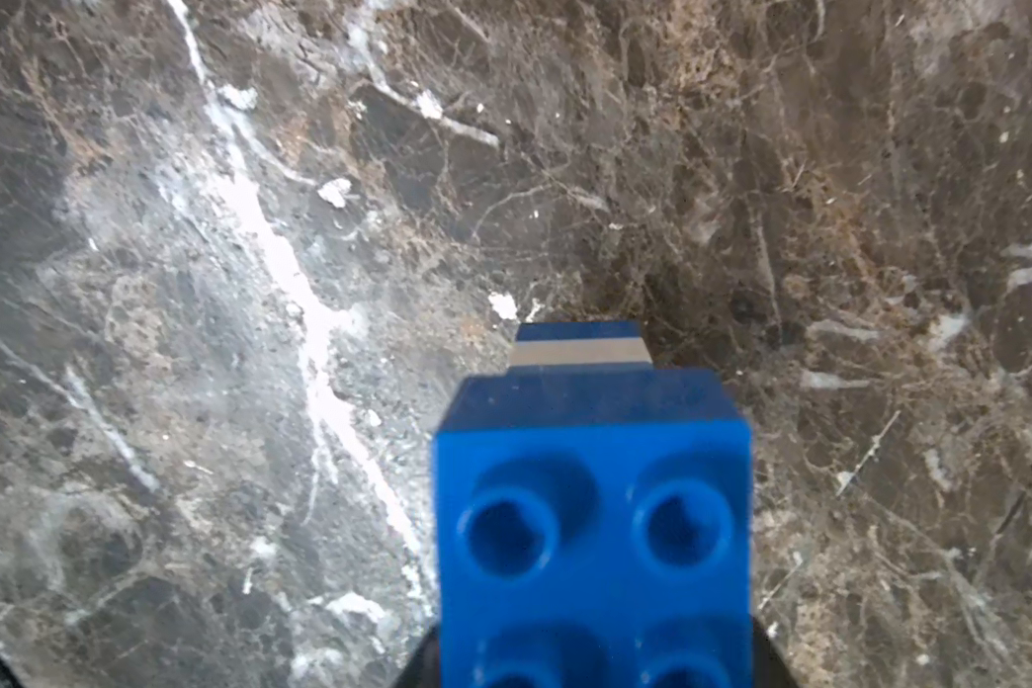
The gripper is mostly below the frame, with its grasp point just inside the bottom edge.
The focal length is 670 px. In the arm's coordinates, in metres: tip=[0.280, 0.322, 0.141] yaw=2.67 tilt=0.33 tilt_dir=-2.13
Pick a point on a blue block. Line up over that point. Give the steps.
Blue block: at (591, 570)
Spot straight below the gripper: (596, 657)
Offset right in the picture ~ -0.002 m
Offset up in the picture ~ 0.027 m
Picture right, in the arm's axes = (cos(yaw), sin(yaw)) = (cos(2.67), sin(2.67)) = (-0.891, 0.454)
Picture up, in the arm's axes = (-sin(yaw), cos(yaw)) = (-0.454, -0.891)
Move = offset right * picture right + offset up * picture up = -0.002 * (-0.891, 0.454) + 0.027 * (-0.454, -0.891) = (-0.010, -0.025) m
Target = tip + move = (0.280, 0.322) + (-0.010, -0.025) = (0.270, 0.297) m
Length of the move = sqrt((-0.010)**2 + (-0.025)**2) = 0.027 m
Already lined up (within 0.02 m)? 0.027 >= 0.02, so no
